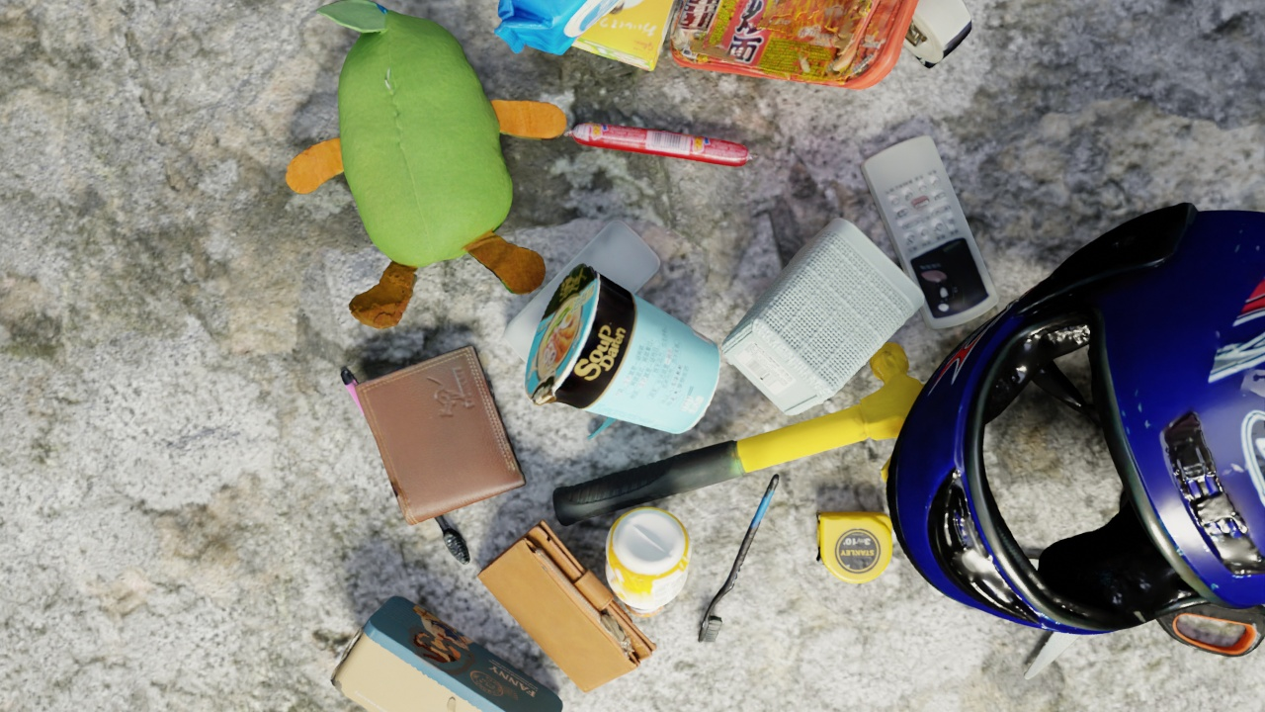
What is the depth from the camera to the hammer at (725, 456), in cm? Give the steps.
Edge pixels: (559, 522), (909, 367)
Physical size across the line of sight ≈ 29.5 cm
Size in the image = √((909 − 559)² + (522 − 367)²) = 383 px
Focal length ≈ 910 px
Depth = focal length × physical size / size in the image = 910 × 29.5 / 383 = 70.1 cm
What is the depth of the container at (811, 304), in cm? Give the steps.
Edge pixels: (884, 253), (754, 386)
Physical size across the line of sight ≈ 13.7 cm
Size in the image = √((884 − 754)² + (386 − 253)²) = 186 px
Depth = focal length × physical size / size in the image = 910 × 13.7 / 186 = 67.0 cm
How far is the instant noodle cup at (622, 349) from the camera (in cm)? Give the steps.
Edge pixels: (540, 317), (704, 415)
Physical size across the line of sight ≈ 14.2 cm
Size in the image = √((704 − 540)² + (415 − 317)²) = 191 px
Depth = focal length × physical size / size in the image = 910 × 14.2 / 191 = 67.7 cm
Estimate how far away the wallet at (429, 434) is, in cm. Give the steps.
Edge pixels: (412, 365), (465, 506)
Physical size across the line of sight ≈ 12.0 cm
Size in the image = √((465 − 412)² + (506 − 365)²) = 151 px
Depth = focal length × physical size / size in the image = 910 × 12.0 / 151 = 72.3 cm
